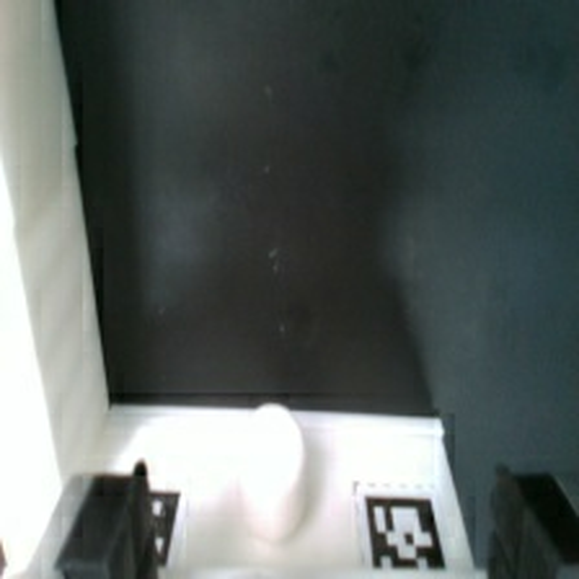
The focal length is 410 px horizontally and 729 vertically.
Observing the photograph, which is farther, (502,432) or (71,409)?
(502,432)

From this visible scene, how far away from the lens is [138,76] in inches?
4.37

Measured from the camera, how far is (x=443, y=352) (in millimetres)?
135

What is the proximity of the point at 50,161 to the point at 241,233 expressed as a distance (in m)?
0.05

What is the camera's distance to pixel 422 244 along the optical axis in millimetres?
124

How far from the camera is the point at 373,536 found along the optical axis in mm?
121

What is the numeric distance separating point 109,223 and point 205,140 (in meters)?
0.03

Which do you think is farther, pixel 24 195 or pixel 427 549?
pixel 427 549

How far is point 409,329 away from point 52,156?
0.11m

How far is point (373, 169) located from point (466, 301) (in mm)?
40

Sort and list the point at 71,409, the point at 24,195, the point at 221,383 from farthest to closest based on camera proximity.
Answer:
1. the point at 221,383
2. the point at 71,409
3. the point at 24,195

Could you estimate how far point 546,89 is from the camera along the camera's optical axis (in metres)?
0.11

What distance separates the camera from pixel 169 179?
0.12 meters

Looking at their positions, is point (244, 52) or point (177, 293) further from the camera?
point (177, 293)

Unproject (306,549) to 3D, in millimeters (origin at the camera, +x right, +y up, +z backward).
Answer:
(3, -37, -103)

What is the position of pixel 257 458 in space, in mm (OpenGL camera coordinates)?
(-9, -24, -101)

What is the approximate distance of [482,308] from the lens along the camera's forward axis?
0.13 meters

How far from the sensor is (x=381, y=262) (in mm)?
126

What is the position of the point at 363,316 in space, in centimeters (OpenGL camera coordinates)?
(2.2, -0.6, -13.1)

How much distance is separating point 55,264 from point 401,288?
99 mm

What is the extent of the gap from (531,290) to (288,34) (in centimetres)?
8.7

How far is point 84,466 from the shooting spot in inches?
4.35

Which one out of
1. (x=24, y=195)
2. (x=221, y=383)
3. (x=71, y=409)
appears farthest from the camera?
(x=221, y=383)
